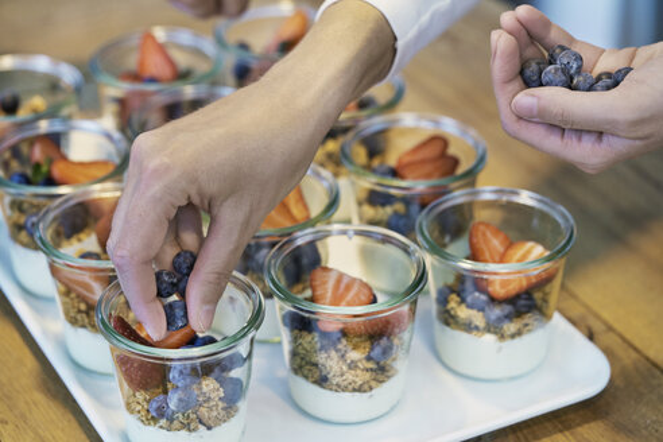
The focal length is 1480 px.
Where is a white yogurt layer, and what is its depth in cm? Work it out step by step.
Position in the image: (346, 400)
Edges: (294, 399), (399, 399)
Size in the image = 399 - 294 = 105 px
Real size ≈ 5.7 cm
Depth = focal length × real size / size in the image = 1480 × 5.7 / 105 = 80.3 cm
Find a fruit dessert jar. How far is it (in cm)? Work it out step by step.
Position in the image: (345, 334)
Edges: (344, 422), (351, 225)
Size in the image = √((351 - 344)² + (422 - 225)²) = 197 px
Real size ≈ 10.6 cm
Depth = focal length × real size / size in the image = 1480 × 10.6 / 197 = 79.6 cm
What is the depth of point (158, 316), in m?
0.752
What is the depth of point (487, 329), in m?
0.821
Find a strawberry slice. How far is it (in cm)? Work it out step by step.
Position in the image: (519, 282)
Edges: (493, 298), (542, 245)
Size in the image = √((542 - 493)² + (298 - 245)²) = 72 px
Real size ≈ 3.9 cm
Depth = focal length × real size / size in the image = 1480 × 3.9 / 72 = 80.2 cm
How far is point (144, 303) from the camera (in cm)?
74.3
